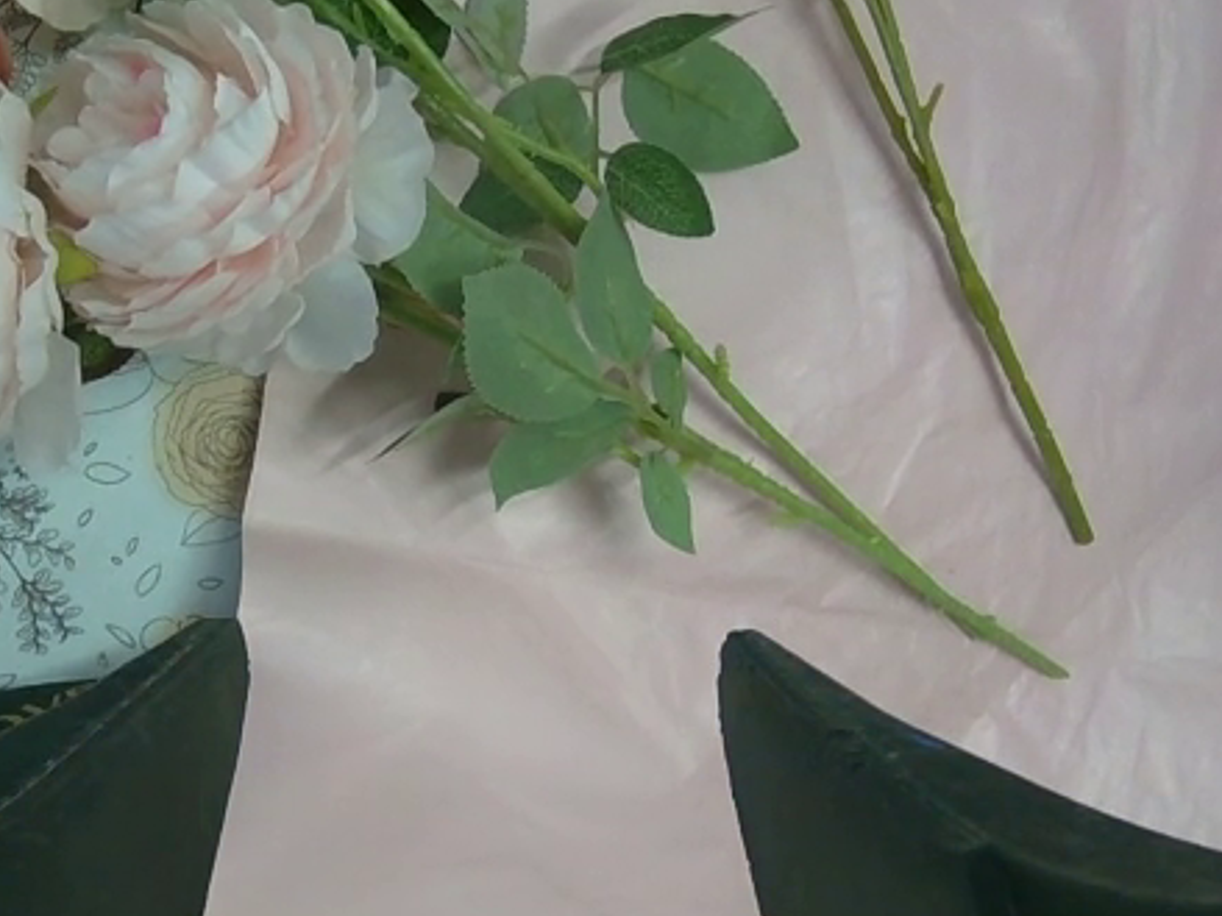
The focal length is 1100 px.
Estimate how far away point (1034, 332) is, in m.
0.387
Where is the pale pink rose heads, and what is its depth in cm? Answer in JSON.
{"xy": [221, 174], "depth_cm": 17.9}
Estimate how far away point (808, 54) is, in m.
0.320
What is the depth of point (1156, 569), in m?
0.451
